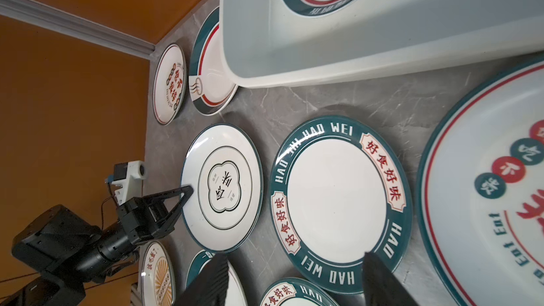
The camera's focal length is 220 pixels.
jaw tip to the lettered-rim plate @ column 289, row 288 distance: 9.0 inches
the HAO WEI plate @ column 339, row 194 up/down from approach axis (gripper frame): down: 3.3 inches
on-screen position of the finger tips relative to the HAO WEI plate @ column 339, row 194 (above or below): below
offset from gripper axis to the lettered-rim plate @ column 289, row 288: left: 0.2 inches and down: 7.9 inches
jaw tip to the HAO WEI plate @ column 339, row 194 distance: 6.7 inches
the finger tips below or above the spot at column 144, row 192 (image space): below
